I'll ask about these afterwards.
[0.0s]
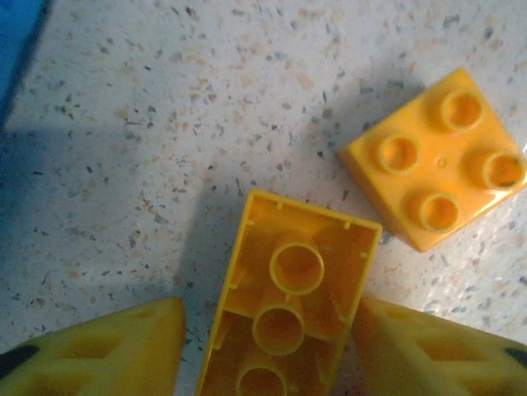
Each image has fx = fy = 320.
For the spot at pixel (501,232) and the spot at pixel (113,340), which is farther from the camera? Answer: spot at pixel (501,232)
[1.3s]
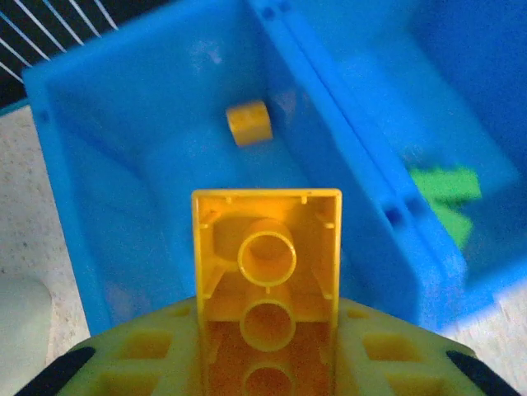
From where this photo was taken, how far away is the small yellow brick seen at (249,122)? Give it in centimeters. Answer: 25.8
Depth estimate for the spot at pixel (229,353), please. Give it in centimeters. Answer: 7.0
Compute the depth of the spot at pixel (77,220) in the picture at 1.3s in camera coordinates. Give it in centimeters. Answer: 16.3
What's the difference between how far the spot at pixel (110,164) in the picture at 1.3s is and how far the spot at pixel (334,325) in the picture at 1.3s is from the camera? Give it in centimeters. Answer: 15.9
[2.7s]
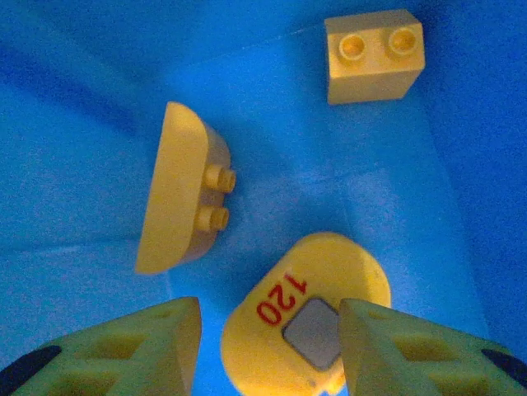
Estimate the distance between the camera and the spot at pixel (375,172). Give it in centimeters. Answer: 13.3
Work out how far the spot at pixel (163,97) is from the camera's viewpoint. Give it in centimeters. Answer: 14.8
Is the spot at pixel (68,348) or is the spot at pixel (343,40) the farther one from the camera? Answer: spot at pixel (343,40)
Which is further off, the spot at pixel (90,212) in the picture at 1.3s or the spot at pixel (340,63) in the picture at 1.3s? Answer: spot at pixel (340,63) in the picture at 1.3s
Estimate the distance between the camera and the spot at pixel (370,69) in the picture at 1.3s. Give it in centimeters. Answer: 28.7
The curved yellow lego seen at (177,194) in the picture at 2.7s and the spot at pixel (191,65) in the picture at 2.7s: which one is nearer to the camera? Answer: curved yellow lego seen at (177,194) in the picture at 2.7s
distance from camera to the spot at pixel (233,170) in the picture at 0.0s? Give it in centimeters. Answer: 9.6
